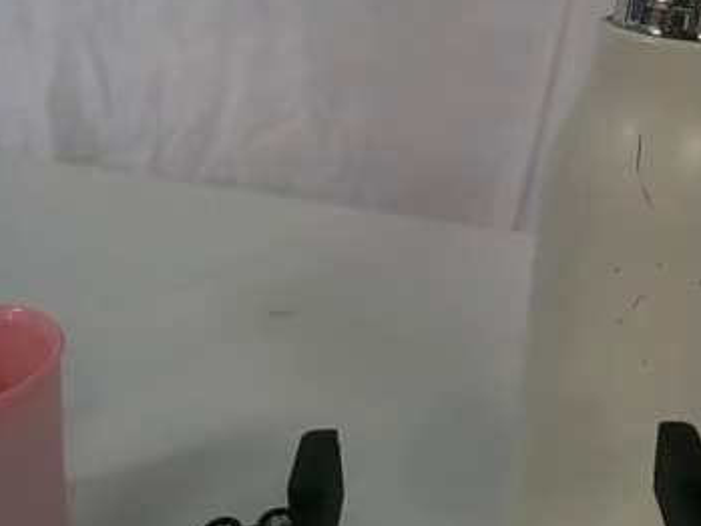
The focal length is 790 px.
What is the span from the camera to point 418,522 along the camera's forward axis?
32.1 centimetres

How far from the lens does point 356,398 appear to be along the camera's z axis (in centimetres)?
39.5

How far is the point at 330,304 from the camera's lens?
18.78 inches

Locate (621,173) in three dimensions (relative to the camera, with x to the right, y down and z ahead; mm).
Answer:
(68, -22, 192)

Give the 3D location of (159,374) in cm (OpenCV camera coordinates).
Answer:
(-9.3, 5.5, 41.7)

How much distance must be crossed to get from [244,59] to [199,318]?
0.916 ft

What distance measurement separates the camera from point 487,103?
1.965 ft

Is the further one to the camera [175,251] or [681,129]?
[175,251]

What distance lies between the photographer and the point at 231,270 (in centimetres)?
51.8

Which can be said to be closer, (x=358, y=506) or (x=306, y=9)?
(x=358, y=506)

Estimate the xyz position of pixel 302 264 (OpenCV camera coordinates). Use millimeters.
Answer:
(-30, 0, 524)

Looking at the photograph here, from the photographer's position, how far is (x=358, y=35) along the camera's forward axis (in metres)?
0.615

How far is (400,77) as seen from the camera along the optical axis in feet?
2.022

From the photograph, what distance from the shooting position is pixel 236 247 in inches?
21.48

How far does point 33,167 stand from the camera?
681 mm

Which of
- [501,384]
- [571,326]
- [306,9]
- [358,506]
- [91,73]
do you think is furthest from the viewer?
[91,73]

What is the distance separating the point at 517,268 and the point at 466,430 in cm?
17.7

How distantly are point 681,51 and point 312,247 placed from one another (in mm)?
381

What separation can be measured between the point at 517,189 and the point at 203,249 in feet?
0.805

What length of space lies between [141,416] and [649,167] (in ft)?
0.903

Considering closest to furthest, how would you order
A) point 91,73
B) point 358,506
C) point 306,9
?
point 358,506 < point 306,9 < point 91,73

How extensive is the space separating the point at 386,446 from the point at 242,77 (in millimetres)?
401

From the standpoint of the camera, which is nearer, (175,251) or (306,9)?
(175,251)
